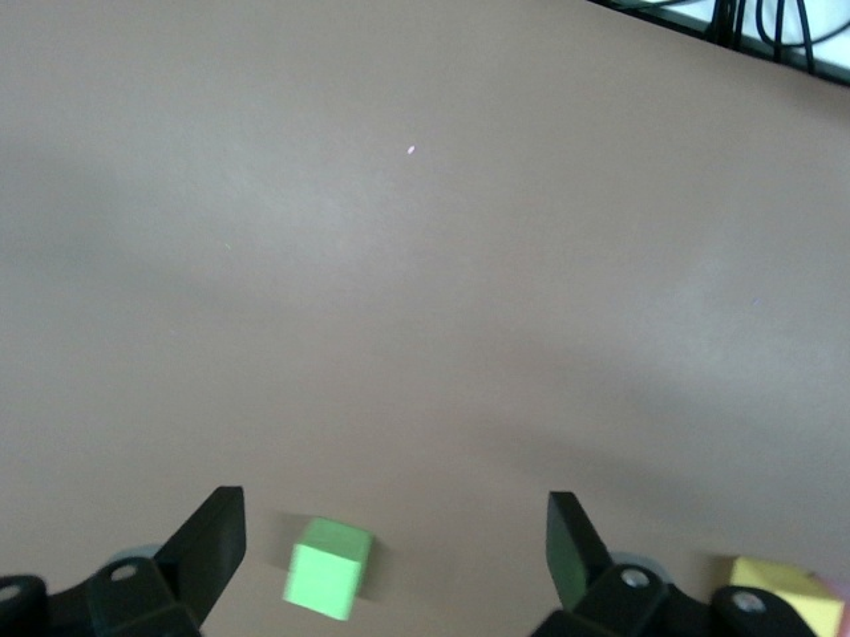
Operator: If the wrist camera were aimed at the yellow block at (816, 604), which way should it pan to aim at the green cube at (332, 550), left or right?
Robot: left
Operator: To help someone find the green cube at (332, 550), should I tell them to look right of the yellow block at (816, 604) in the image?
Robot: no
